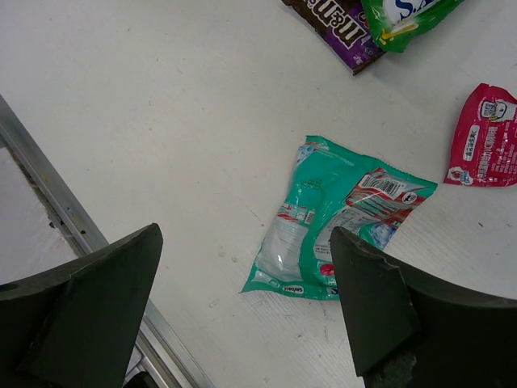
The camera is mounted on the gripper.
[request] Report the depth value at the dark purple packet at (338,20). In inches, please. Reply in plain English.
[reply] Roughly 12.5 inches.
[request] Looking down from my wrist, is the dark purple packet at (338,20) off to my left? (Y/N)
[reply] N
